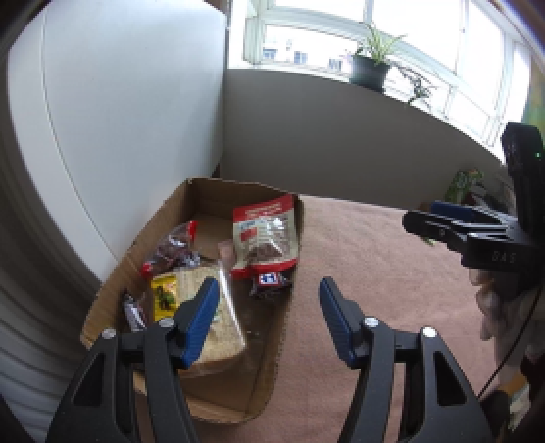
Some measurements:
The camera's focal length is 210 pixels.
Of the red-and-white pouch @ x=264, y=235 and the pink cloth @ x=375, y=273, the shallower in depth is the red-and-white pouch.
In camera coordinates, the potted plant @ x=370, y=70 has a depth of forty-nine centimetres.
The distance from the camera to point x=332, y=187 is eighty-three centimetres.
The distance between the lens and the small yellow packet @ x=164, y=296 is seventeen centimetres.
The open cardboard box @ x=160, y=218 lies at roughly twenty-three centimetres from the camera.
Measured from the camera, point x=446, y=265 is twenty-seven centimetres away.
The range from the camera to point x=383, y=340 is six centimetres.
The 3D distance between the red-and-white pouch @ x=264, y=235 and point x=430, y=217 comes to sixteen centimetres.
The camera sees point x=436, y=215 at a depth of eleven centimetres.
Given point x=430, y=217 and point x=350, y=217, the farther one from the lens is point x=350, y=217.
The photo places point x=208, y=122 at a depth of fifty centimetres.
